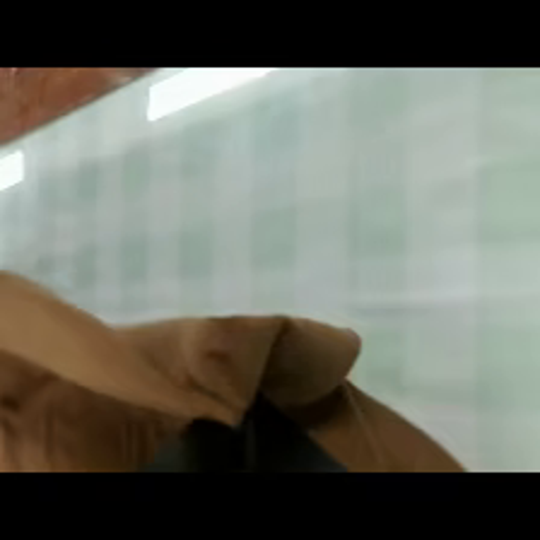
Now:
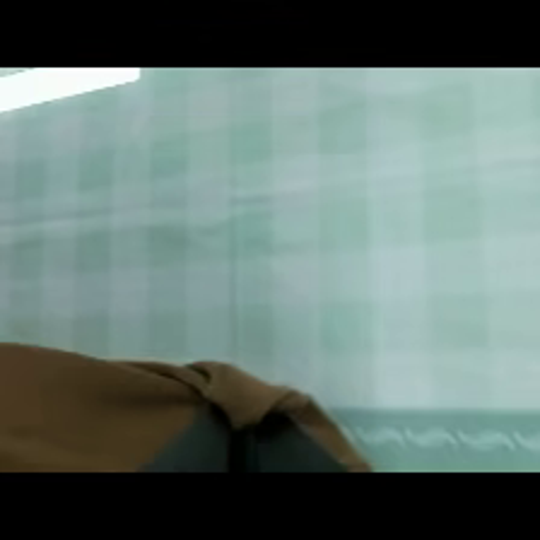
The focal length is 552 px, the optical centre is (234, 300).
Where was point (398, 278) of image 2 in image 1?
out of view
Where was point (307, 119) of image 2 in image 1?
[463, 186]
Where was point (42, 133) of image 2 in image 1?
[143, 201]
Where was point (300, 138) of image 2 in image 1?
[451, 216]
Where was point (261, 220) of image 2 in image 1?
[390, 339]
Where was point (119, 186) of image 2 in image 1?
[218, 271]
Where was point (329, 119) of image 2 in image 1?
[499, 186]
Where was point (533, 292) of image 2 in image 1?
out of view
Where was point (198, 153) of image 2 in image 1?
[309, 232]
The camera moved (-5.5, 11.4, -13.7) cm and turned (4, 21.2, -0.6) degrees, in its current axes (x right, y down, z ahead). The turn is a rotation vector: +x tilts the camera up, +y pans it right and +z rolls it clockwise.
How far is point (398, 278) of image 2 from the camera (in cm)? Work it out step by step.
Same point in image 1: out of view, so can't triangulate
Depth ≈ 41.8 cm
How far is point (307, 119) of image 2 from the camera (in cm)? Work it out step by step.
Same point in image 1: (463, 186)
Lens distortion: small
With the camera's turn undone = (463, 186) rotated by (-4, -21.2, 0.6) degrees = (246, 234)
Shift in y = 234 − 119 = 115 px
Pixels from centre = 234 − 300 = -66 px
Depth = (focal length × move down − pixels from centre × move ahead) / shift = (552 × 11.4 − (-66) × (-13.7)) / 115 = (6292.8 − 904.2) / 115 = 5388.6 / 115 = 46.9 cm
